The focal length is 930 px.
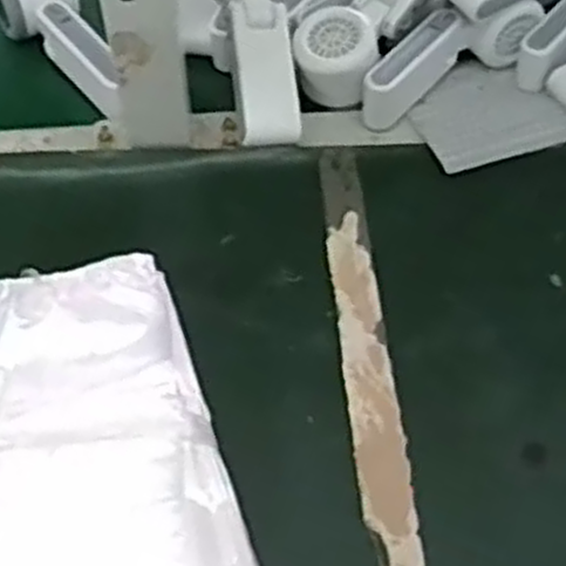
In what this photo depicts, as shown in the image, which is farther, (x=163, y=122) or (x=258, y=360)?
(x=163, y=122)

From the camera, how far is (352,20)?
0.632 meters

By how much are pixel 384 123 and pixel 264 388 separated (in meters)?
0.221

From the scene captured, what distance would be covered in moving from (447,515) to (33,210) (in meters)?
0.301

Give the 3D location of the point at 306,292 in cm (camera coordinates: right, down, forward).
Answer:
(1.4, 0.5, 55.9)

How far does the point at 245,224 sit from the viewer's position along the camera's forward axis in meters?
0.584

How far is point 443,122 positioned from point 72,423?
12.95 inches

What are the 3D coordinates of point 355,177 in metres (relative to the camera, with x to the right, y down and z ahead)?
(0.048, -0.070, 0.608)

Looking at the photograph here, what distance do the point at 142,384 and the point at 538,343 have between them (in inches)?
8.90

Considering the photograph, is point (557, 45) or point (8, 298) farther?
point (557, 45)

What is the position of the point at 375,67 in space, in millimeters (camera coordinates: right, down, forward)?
(62, -144, 612)

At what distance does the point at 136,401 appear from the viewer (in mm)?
473

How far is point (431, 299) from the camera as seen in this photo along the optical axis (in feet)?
1.832

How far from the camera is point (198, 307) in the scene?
1.800ft

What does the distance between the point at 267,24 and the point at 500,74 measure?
0.177m

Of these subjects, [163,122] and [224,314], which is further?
[163,122]

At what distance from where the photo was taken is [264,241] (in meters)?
0.577

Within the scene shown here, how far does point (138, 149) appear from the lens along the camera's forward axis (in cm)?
61.5

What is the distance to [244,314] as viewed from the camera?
1.805 ft

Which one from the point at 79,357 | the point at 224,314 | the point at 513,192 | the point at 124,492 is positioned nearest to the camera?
the point at 124,492

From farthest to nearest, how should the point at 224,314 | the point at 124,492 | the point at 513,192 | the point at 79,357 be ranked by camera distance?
the point at 513,192, the point at 224,314, the point at 79,357, the point at 124,492

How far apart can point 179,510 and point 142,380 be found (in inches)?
2.88

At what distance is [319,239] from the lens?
1.900 feet
